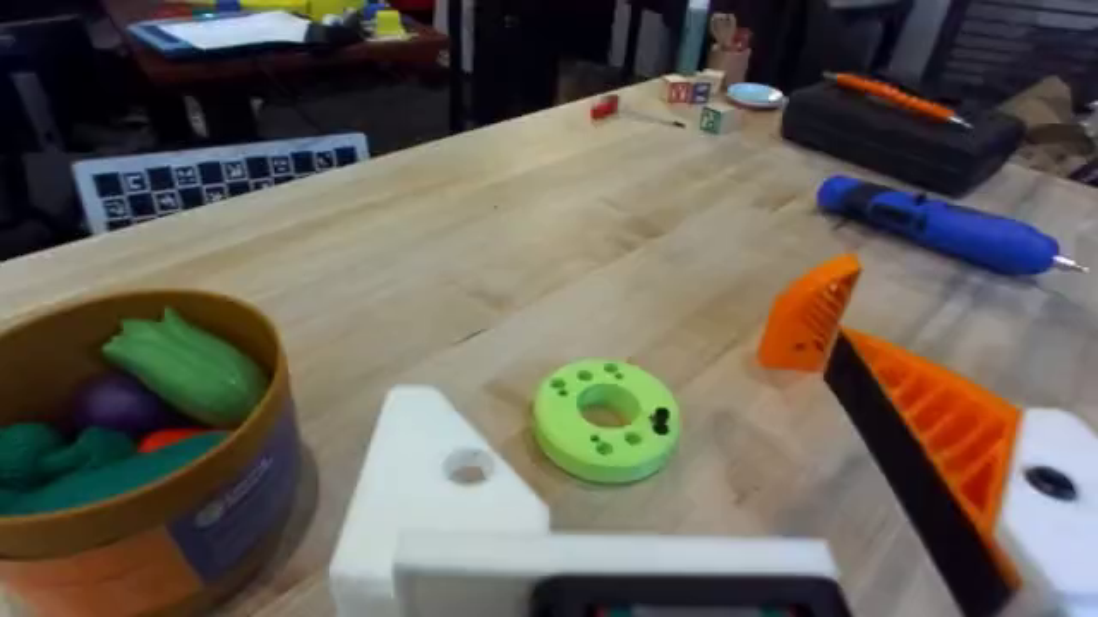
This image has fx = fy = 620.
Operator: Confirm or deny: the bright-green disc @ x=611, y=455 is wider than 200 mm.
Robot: No.
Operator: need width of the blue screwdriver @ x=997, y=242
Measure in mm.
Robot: 45 mm.
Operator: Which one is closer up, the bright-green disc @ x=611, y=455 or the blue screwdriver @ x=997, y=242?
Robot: The bright-green disc.
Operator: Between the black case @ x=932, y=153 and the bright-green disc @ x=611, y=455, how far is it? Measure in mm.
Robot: 578 mm.
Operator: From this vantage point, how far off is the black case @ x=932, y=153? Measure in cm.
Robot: 69.0 cm.
